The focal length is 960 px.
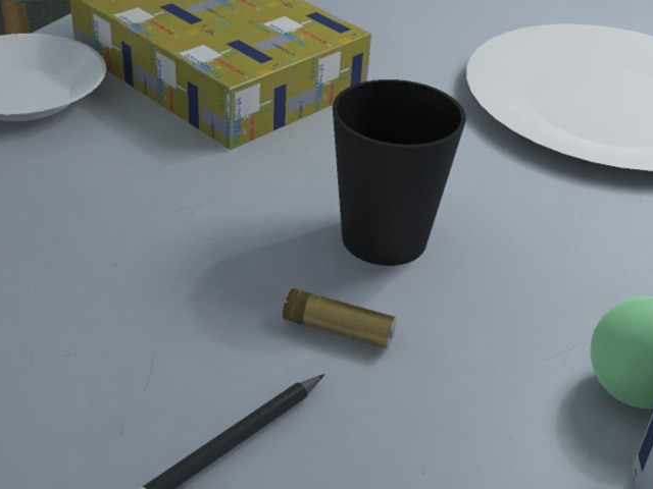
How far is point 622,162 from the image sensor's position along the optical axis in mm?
766

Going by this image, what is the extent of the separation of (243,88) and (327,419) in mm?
306

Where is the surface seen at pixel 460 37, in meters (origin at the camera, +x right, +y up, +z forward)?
(0.136, 0.211, 0.969)

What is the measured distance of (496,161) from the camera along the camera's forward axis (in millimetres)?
787

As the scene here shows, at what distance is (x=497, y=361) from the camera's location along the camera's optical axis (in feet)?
1.973

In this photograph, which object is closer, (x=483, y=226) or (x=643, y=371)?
(x=643, y=371)

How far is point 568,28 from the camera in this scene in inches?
37.82

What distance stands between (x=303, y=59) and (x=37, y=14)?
87.10 inches

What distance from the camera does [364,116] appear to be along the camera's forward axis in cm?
67.0

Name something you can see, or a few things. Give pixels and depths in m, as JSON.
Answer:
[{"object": "cup", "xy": [393, 175], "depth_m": 0.612}, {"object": "battery", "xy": [339, 318], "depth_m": 0.599}, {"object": "plate", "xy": [17, 75], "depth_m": 0.846}]

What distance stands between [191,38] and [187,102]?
2.25 inches

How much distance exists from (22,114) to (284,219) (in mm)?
233

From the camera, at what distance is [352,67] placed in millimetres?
839

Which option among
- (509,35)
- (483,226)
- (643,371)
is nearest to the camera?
(643,371)

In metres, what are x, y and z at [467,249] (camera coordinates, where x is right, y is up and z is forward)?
(0.102, -0.003, 0.691)

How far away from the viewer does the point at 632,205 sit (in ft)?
2.452

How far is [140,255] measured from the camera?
2.183 ft

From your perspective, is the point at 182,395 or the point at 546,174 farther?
the point at 546,174
